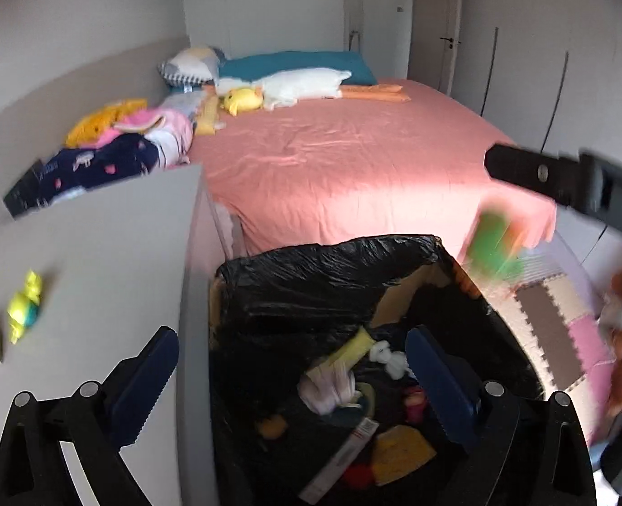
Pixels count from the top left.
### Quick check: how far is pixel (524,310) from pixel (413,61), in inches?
112 inches.

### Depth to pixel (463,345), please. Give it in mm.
326 millimetres.

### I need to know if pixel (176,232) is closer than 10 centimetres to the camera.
No.

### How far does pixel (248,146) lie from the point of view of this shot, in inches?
39 inches.

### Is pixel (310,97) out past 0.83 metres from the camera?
Yes.

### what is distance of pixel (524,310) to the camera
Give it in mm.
984 millimetres.

